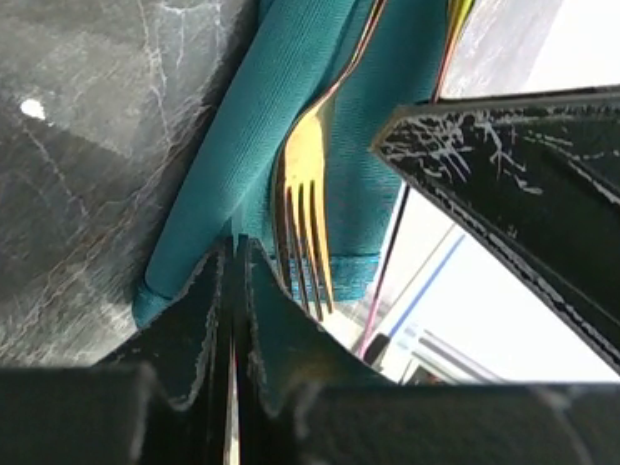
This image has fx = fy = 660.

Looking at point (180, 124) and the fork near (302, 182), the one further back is the fork near (302, 182).
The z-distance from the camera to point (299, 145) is 6.0 inches.
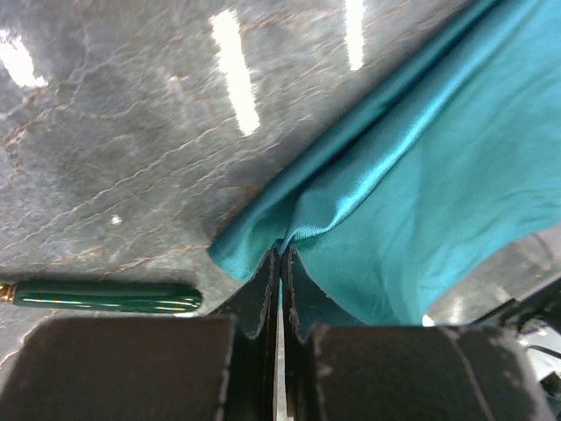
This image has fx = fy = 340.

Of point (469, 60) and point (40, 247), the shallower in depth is point (40, 247).
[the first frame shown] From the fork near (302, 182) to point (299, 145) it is 0.4 inches.
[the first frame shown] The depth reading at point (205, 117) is 5.0 inches.
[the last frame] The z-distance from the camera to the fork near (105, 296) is 6.2 inches.
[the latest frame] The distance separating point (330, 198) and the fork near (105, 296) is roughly 4.5 inches.
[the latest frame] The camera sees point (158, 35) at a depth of 4.7 inches.
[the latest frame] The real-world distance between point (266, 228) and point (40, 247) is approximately 3.9 inches.
